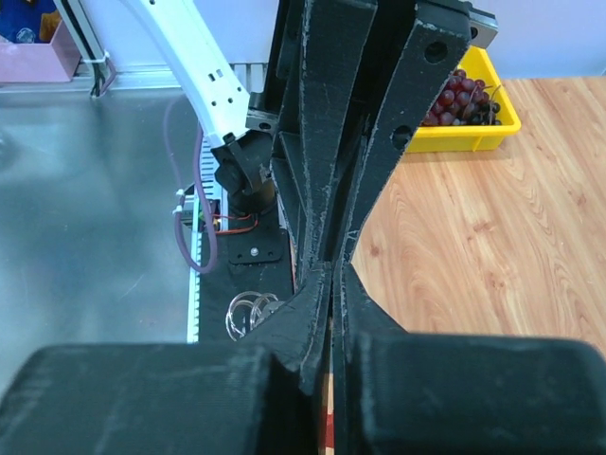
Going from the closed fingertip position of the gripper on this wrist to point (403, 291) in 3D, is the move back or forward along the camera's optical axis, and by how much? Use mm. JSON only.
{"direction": "forward", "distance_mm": 377}

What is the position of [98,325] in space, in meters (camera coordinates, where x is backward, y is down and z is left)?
(-0.499, 0.116, 0.241)

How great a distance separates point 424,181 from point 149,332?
1.438 ft

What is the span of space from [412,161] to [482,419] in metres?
0.644

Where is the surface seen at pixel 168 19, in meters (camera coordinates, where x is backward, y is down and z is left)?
(-0.412, -0.208, 0.134)

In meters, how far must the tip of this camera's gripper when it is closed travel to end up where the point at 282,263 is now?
0.396

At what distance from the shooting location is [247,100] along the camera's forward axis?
463 mm

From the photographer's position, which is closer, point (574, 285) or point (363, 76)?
point (363, 76)

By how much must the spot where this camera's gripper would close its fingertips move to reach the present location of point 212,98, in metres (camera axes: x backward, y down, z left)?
(-0.291, -0.155, 0.101)

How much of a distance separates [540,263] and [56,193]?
0.693 meters

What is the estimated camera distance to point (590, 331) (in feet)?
1.633

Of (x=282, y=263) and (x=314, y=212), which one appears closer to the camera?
(x=314, y=212)

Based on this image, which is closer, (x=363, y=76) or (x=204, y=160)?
(x=363, y=76)

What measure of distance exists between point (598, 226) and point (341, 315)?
0.658 m

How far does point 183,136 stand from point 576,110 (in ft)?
2.304

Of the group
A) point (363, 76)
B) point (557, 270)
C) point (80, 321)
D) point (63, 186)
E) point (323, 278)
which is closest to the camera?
point (323, 278)

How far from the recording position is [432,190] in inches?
24.09

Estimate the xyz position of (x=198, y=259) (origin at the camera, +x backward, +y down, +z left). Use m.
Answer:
(-0.546, 0.041, 0.136)

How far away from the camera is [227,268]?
0.538 meters

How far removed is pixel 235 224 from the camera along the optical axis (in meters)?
0.567

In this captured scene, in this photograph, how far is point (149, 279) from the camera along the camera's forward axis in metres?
0.530

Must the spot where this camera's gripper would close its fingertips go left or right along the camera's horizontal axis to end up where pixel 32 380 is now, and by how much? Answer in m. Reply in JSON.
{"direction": "left", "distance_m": 0.027}

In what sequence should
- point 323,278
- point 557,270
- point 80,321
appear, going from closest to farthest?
point 323,278 < point 80,321 < point 557,270

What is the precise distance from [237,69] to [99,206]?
0.347 m

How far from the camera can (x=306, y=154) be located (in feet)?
0.489

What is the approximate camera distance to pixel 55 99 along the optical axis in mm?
701

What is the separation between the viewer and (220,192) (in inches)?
23.86
